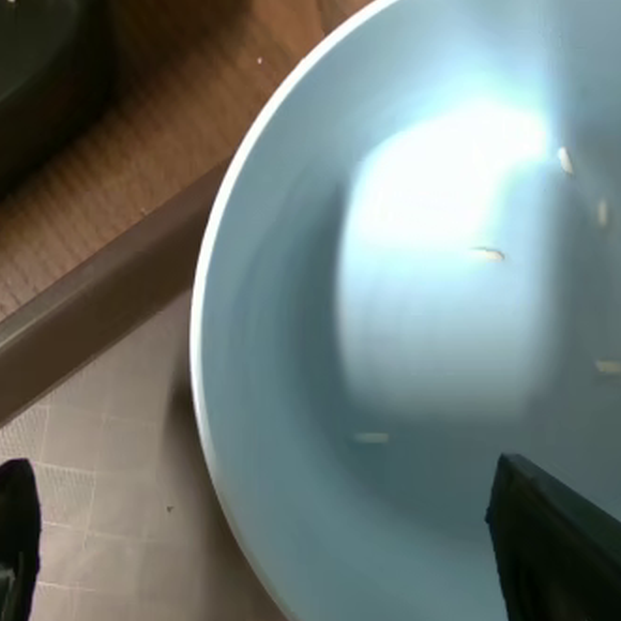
For this image, determine the depth of the cup at (520, 289). Report lengths in cm. Number only.
12.8
Estimate the sideways and vertical offset of the cup at (520, 289) from the gripper's line of sight. Report lengths in cm.
5.3 right and 1.7 up
